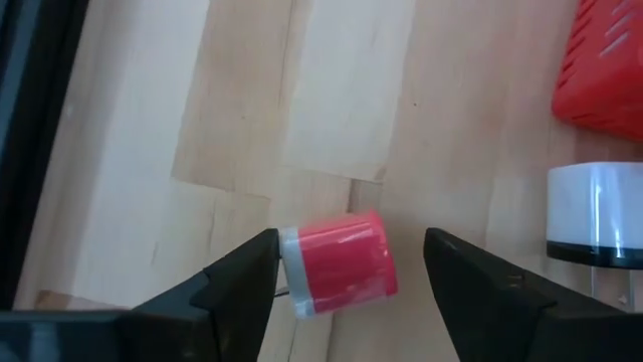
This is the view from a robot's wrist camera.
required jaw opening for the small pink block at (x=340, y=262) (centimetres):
3.3
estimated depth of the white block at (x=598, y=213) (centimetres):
10.4
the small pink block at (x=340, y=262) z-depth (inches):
4.0
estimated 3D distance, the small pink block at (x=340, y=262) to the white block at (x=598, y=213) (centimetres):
8.5
